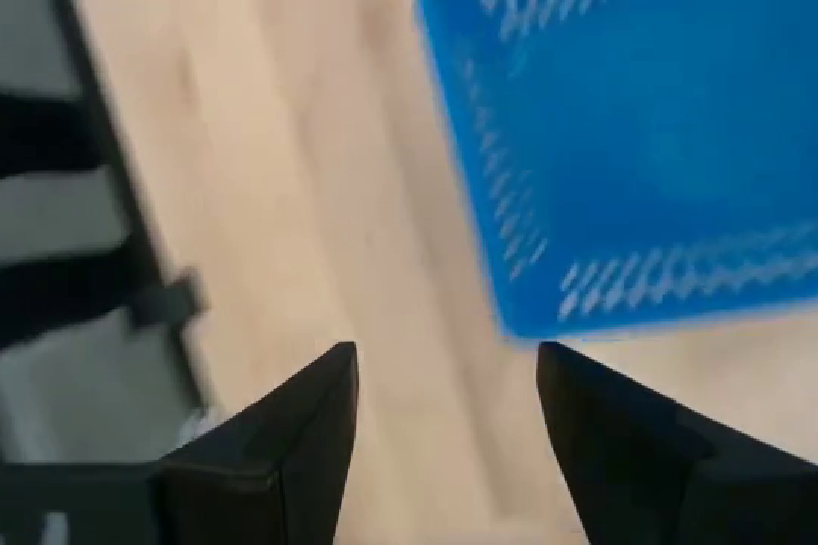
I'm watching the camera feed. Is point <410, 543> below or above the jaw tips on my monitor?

Below.

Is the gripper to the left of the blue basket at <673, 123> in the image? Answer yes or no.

Yes.

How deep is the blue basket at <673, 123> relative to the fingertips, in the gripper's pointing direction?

8.5 centimeters.

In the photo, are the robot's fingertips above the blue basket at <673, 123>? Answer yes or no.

No.

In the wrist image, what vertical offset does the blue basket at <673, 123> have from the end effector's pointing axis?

4.5 centimeters up.

